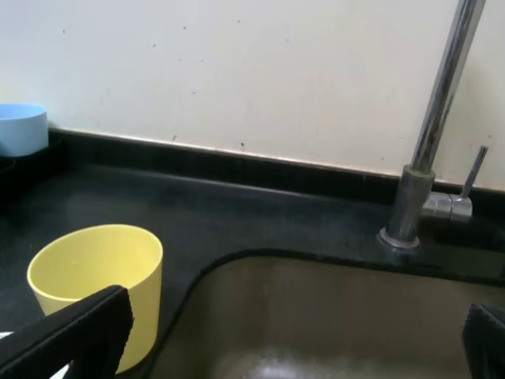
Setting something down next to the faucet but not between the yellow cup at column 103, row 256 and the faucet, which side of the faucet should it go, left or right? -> right
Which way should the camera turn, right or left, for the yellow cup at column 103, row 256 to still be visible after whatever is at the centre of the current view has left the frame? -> left
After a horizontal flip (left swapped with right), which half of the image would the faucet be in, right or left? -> left
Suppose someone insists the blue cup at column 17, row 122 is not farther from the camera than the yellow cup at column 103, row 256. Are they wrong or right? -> wrong
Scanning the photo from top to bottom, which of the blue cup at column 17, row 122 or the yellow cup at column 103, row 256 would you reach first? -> the blue cup
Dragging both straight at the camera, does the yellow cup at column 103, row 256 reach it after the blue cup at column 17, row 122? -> no
